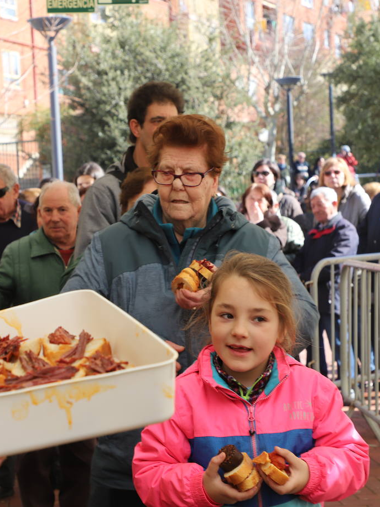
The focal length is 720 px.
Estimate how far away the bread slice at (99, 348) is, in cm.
160.1
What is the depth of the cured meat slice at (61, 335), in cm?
168.5
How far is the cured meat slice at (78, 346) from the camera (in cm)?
155.3
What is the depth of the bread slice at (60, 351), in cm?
157.6
